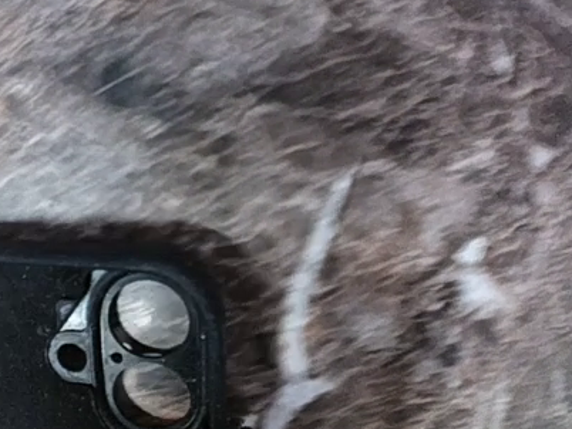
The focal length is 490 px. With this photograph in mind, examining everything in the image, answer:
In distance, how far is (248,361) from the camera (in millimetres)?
97

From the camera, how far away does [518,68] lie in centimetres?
9.1

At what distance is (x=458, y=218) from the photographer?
3.73 inches

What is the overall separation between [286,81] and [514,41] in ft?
0.160

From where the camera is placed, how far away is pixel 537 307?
0.098m

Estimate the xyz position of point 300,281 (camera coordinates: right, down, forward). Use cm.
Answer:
(0.3, 1.3, 9.5)

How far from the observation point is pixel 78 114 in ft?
0.292

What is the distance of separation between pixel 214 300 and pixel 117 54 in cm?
5.2

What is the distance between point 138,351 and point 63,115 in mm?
51

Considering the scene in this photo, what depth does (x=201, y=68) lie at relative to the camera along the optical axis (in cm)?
8.9

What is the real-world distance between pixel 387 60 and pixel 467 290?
0.161ft

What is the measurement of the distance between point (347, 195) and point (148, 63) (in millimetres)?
46

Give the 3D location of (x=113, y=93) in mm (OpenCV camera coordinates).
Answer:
(-33, -24, 89)

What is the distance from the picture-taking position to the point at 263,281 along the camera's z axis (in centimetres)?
9.5

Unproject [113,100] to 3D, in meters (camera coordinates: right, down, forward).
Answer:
(-0.033, -0.022, 0.089)

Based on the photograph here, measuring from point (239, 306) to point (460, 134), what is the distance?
0.055 meters

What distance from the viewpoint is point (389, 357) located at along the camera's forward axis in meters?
0.098

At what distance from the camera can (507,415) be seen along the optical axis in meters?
0.102
